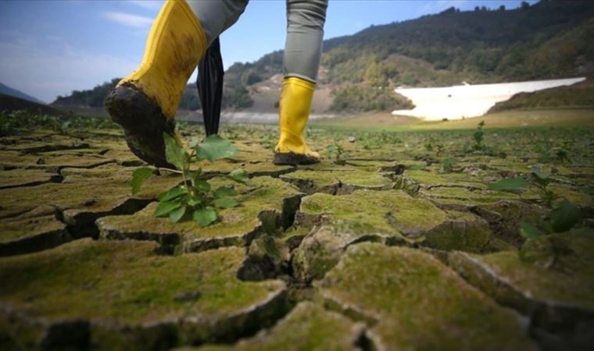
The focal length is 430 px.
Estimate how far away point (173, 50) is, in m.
1.205
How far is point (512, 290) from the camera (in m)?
0.651
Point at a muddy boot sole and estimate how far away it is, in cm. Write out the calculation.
Pixel: (140, 123)
Endpoints: (116, 86), (169, 167)
Span in pixels = sqrt((169 - 116)^2 + (167 - 86)^2) = 97 px
Real span: about 25.2 cm
Distance from the camera = focal length * real span / span in pixels = 430 * 25.2 / 97 = 111.7 cm
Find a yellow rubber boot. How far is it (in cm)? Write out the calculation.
Pixel: (295, 123)
Endpoints: (293, 164), (296, 77)
Span in pixels = sqrt((296 - 293)^2 + (164 - 77)^2) = 87 px
Real span: about 33.7 cm
Distance from the camera = focal length * real span / span in pixels = 430 * 33.7 / 87 = 166.6 cm
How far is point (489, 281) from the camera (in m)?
0.684
